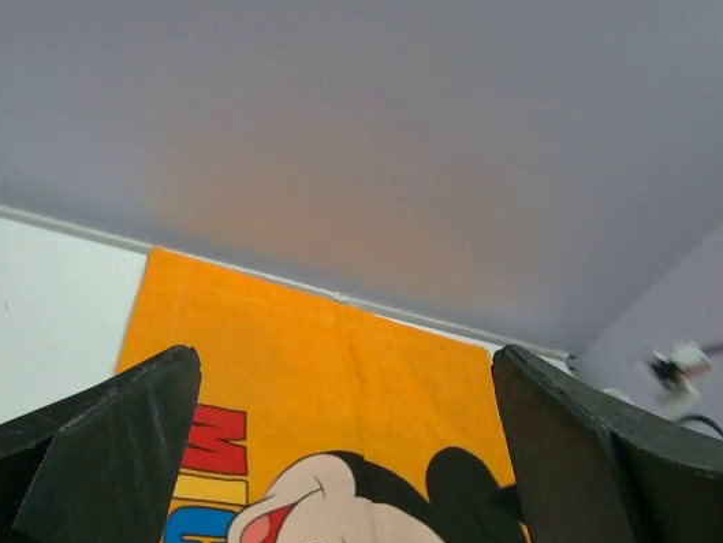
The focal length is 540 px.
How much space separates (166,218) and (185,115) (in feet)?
0.488

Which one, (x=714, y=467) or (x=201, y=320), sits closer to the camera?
(x=714, y=467)

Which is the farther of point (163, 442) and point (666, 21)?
point (666, 21)

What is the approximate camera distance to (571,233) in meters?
0.855

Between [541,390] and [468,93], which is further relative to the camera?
[468,93]

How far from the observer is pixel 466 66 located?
641 mm

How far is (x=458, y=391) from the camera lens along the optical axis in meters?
0.793

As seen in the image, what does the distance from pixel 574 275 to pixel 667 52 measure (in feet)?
1.247

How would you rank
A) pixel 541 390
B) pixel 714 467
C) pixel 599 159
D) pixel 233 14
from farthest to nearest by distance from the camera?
pixel 599 159 > pixel 233 14 > pixel 541 390 > pixel 714 467

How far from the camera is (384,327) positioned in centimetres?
82.4

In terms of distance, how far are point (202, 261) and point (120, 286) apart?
0.435 ft

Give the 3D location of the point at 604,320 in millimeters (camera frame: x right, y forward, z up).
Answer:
(474, 1029, -96)

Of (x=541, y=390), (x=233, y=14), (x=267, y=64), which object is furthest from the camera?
(x=267, y=64)

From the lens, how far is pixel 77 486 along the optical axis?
0.280 feet

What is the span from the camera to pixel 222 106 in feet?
2.044

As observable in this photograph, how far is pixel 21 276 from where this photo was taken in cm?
57.7

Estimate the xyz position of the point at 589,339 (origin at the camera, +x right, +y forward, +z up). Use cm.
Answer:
(46.0, 106.4, -13.8)

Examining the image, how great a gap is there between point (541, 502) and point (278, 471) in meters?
0.478

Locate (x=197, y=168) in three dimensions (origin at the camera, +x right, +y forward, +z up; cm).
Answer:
(-20.3, 67.0, 12.7)

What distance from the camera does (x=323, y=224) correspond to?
2.490 ft

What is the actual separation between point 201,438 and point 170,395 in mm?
443

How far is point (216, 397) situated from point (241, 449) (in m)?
0.065

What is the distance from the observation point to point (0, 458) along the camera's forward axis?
7.0 centimetres
